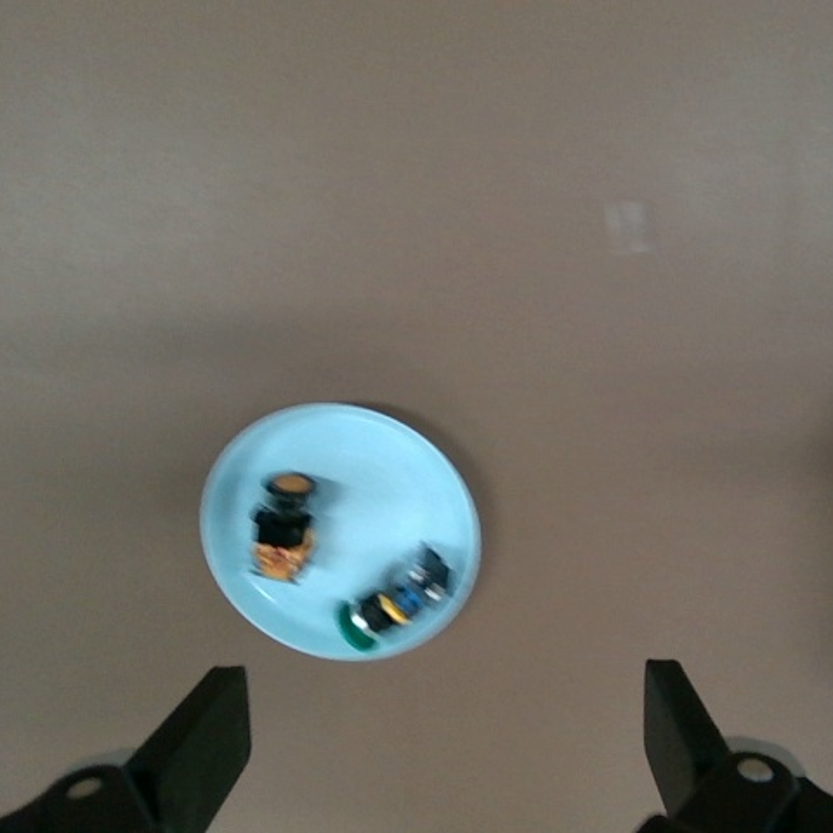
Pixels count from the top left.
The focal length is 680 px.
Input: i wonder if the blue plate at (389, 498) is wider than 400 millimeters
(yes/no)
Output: no
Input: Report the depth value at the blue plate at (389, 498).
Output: 45.9 centimeters
